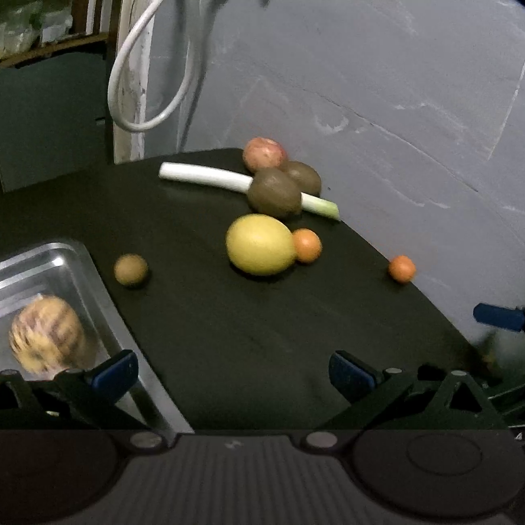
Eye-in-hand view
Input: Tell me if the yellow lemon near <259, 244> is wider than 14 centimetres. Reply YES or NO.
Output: NO
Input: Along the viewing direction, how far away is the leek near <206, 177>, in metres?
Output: 0.368 metres
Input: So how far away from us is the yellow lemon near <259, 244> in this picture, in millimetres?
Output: 248 millimetres
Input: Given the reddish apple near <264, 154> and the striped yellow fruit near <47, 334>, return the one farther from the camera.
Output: the reddish apple
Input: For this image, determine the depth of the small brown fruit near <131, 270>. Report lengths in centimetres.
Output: 23.3 centimetres
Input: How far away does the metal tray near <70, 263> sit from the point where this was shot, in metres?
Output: 0.244 metres
